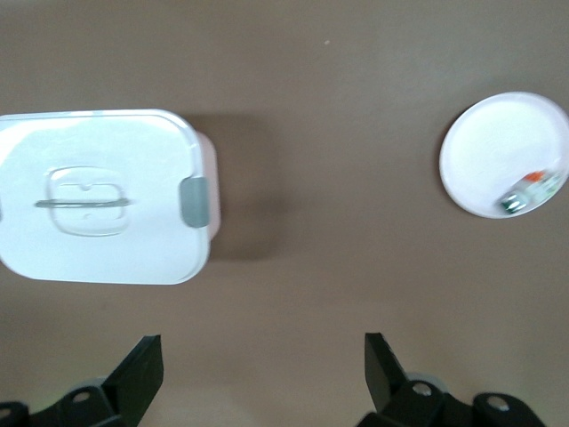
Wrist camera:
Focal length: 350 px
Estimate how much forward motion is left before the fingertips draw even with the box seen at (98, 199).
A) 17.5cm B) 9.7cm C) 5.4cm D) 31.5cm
D)
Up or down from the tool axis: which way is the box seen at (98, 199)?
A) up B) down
A)
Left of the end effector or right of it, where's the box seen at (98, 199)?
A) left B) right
A)
